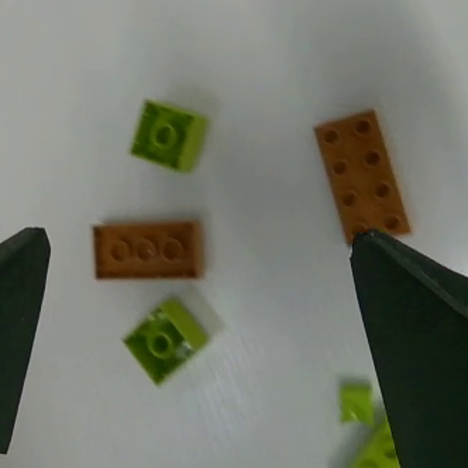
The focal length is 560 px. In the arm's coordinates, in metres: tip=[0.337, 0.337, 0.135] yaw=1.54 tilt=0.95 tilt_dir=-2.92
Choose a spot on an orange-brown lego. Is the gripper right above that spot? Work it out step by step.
Orange-brown lego: at (354, 150)
Spot straight below the gripper: (294, 215)
Error right in the image ≈ 0.032 m
Error up in the image ≈ 0.032 m
Image right, in the arm's axes = (cos(yaw), sin(yaw)) = (cos(1.54), sin(1.54)) = (0.031, 1.000)
Image up, in the arm's axes = (-sin(yaw), cos(yaw)) = (-1.000, 0.031)
Move = error right × image right + error up × image up = 0.032 × (0.031, 1.000) + 0.032 × (-1.000, 0.031) = (-0.031, 0.033) m
New position = tip + move = (0.337, 0.337) + (-0.031, 0.033) = (0.306, 0.370) m
Length of the move = √((-0.031)² + 0.033²) = 0.045 m
Lined up (within 0.02 m)? 0.045 ≥ 0.02, so no
